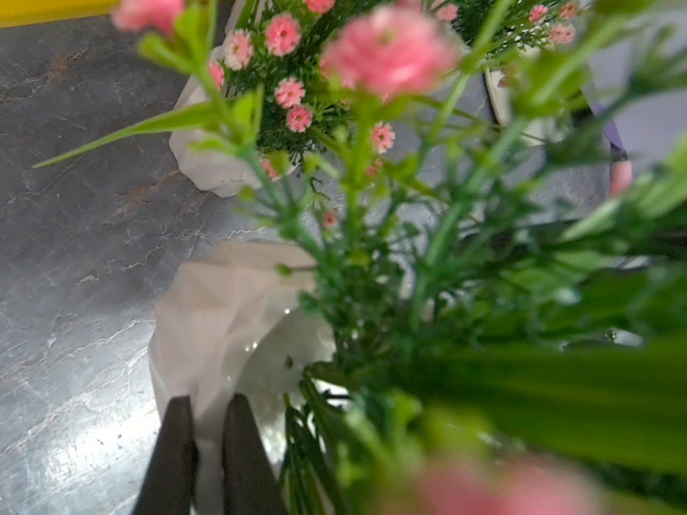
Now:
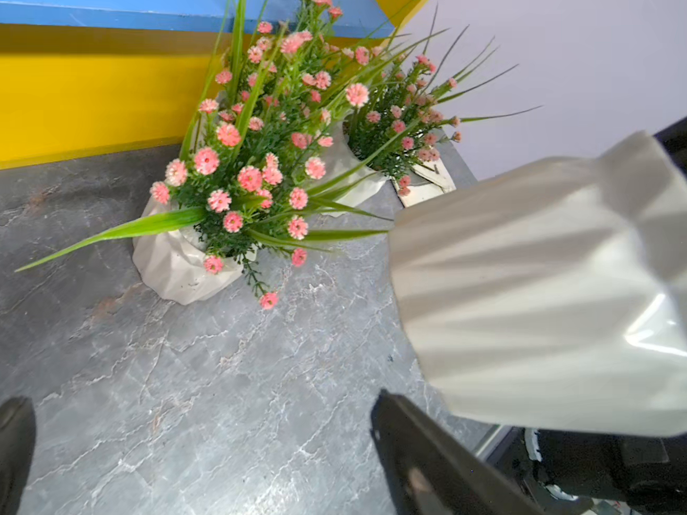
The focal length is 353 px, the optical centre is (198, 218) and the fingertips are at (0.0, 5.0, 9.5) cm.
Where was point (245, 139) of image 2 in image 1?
[335, 3]
